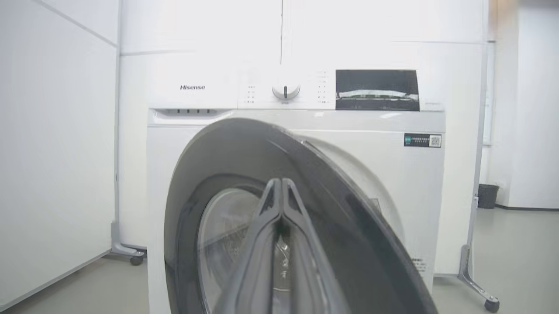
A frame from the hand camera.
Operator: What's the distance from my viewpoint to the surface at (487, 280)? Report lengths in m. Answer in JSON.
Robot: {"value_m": 1.073}
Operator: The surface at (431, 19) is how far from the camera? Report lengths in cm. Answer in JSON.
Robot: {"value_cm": 94.3}
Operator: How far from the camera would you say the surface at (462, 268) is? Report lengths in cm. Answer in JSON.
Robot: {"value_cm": 100.6}
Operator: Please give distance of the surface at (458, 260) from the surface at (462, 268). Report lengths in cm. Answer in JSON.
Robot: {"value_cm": 4.4}
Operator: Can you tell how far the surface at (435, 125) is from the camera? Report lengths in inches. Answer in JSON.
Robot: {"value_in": 15.2}
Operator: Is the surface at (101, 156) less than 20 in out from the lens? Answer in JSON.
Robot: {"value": false}
